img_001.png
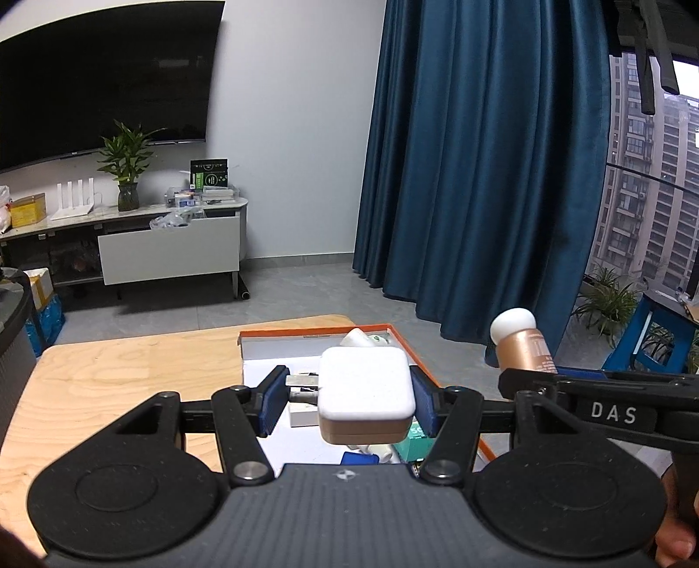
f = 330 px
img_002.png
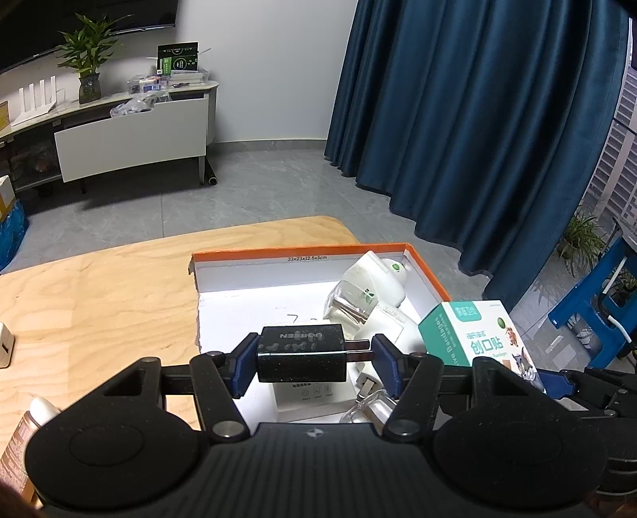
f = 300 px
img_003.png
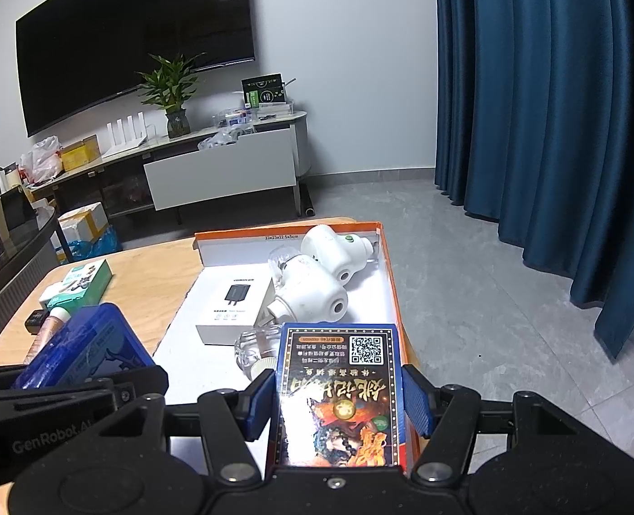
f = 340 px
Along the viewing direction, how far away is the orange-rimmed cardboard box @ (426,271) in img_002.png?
Maybe 0.29 metres.
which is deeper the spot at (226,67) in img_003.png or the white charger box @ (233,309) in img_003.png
The spot at (226,67) in img_003.png is farther.
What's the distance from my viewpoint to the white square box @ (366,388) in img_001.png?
Approximately 0.13 metres.
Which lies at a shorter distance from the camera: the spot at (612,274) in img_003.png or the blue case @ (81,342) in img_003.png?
the blue case @ (81,342) in img_003.png
